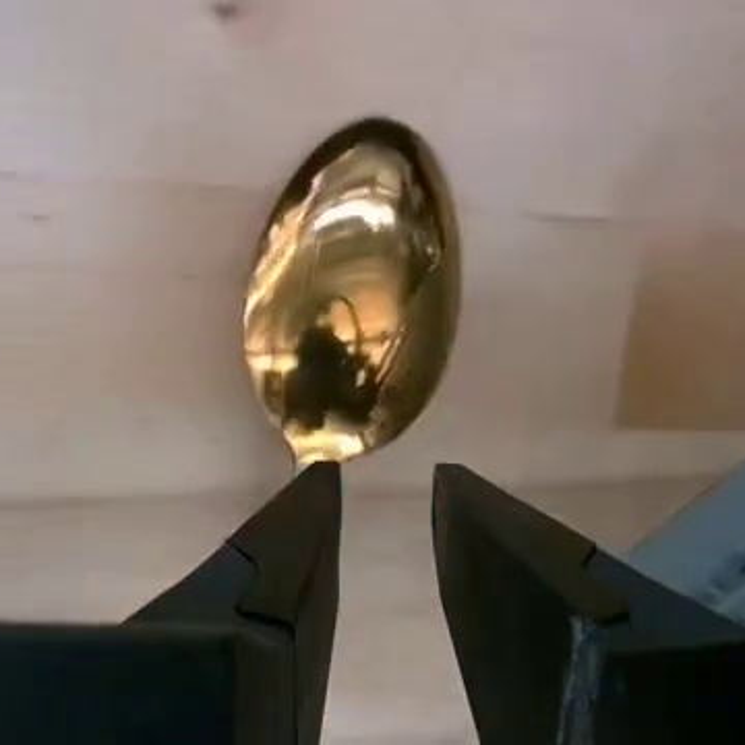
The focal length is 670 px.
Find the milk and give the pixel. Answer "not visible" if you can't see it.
not visible
